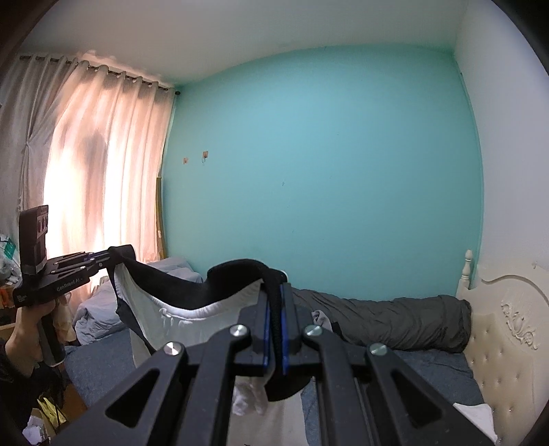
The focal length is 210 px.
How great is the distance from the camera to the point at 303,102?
1.37 meters

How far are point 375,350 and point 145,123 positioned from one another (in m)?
2.41

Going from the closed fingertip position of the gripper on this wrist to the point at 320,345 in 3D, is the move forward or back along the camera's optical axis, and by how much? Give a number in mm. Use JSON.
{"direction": "back", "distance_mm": 58}

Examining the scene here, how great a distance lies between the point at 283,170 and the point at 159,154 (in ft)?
4.79

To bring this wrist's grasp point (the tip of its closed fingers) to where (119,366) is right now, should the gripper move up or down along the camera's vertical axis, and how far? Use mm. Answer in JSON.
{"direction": "down", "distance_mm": 603}

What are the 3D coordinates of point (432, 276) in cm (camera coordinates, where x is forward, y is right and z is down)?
(111.4, 106.6, 27.4)

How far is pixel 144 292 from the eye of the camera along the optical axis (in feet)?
0.59

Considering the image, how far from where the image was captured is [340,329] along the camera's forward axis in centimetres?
106.6

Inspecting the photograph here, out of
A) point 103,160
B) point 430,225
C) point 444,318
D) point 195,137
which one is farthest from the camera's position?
point 195,137

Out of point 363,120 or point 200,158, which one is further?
point 200,158

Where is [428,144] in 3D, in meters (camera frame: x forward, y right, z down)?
(1.039, 1.039, -0.611)

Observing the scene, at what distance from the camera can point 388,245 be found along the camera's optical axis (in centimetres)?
124.0

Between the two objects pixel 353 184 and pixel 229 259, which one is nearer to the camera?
pixel 353 184

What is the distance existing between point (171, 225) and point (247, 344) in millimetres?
2290

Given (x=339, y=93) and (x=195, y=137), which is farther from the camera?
(x=195, y=137)

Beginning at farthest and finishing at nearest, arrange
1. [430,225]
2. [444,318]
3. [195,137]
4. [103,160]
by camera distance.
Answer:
[195,137], [103,160], [430,225], [444,318]

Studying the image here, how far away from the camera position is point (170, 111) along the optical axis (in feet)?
6.24

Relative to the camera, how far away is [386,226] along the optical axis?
1236 millimetres

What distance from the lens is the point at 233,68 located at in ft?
5.25

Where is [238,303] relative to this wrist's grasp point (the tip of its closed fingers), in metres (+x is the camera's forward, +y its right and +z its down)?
(0.017, -0.027, 0.013)

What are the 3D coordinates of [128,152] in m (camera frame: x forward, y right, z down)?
(1.561, -1.403, -0.799)

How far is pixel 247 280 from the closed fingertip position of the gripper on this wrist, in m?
0.03

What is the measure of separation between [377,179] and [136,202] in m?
2.12

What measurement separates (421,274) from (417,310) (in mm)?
255

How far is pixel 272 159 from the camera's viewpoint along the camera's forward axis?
1.52 metres

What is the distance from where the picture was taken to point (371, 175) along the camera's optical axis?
124.4 centimetres

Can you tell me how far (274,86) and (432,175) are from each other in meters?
1.40
